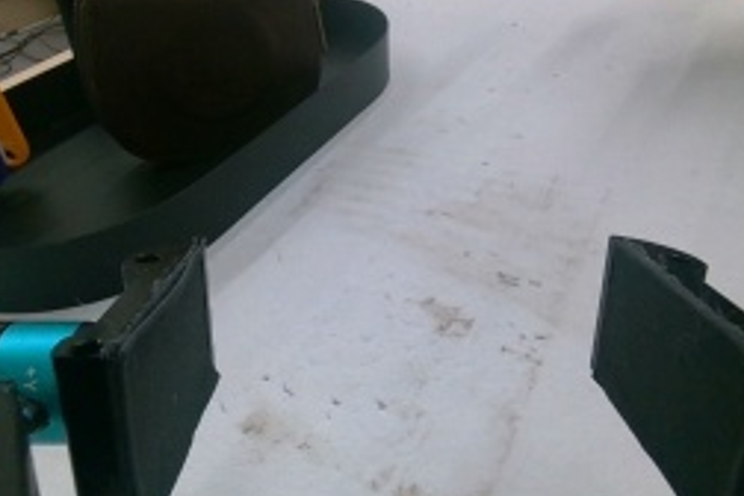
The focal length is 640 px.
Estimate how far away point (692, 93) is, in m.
0.344
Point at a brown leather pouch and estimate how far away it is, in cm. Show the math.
Position in the image: (199, 33)
Edges: (80, 71), (324, 50)
Size in the image = √((324 - 80)² + (71 - 50)²) = 245 px
Actual size ≈ 11.2 cm
Distance from the camera = focal length × actual size / size in the image = 640 × 11.2 / 245 = 29.3 cm
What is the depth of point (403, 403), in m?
0.197
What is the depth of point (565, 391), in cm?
19.7
